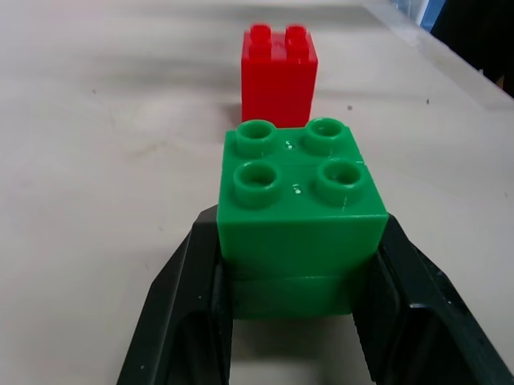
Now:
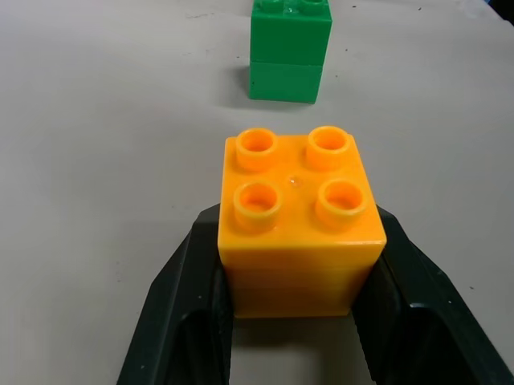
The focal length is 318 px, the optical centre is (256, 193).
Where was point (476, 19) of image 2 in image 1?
[474, 97]
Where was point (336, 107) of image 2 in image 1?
hidden
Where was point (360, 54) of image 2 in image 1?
hidden
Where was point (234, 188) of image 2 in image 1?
moved
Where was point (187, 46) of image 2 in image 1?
[108, 199]
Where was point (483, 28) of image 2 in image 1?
[487, 109]
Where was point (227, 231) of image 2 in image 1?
moved
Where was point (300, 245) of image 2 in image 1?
moved
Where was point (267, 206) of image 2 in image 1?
moved
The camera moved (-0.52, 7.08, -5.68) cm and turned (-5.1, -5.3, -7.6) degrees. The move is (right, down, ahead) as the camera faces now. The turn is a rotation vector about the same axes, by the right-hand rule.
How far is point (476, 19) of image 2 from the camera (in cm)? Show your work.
Same point in image 1: (474, 97)
Lens distortion: small
With the camera's turn undone = (474, 97) rotated by (5.1, 5.3, 7.6) degrees = (542, 92)
Shift in y = 92 - 19 = 73 px
Pixels from centre = 92 - 193 = -101 px
Depth = (focal length * move down - pixels from centre * move ahead) / shift = (318 * 7.08 - (-101) * (-5.68)) / 73 = (2251.44 - 573.68) / 73 = 1677.76 / 73 = 23.0 cm
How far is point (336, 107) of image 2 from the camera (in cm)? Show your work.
Same point in image 1: hidden, so can't triangulate
Estimated depth ~ 15.3 cm
